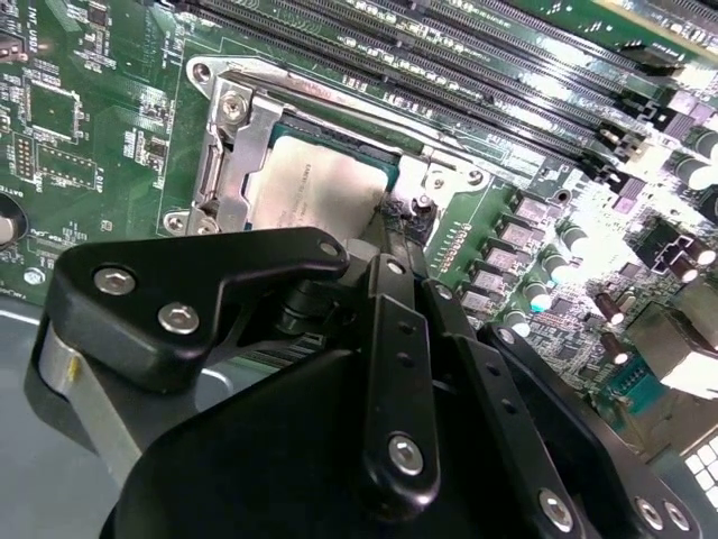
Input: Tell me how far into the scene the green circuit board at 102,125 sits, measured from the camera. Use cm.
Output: 14.7 cm
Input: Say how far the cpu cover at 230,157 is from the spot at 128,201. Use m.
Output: 0.047 m
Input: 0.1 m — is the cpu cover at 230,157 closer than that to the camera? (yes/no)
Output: no
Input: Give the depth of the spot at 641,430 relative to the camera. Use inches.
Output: 7.4 in
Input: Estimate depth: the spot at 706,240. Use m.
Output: 0.160 m
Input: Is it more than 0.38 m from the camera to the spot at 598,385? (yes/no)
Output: no
